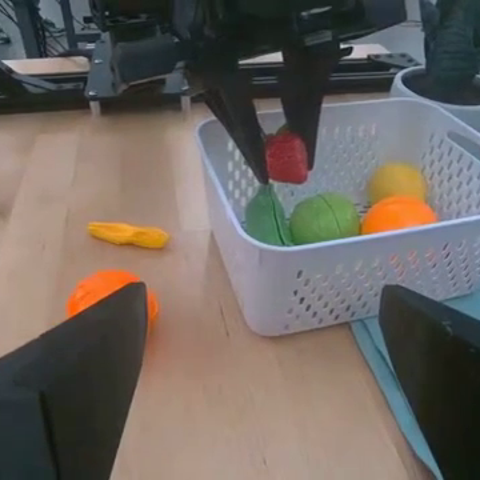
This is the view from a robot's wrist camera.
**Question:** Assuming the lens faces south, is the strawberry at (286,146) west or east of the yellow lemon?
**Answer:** east

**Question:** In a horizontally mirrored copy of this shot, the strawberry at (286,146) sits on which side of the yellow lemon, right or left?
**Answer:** right

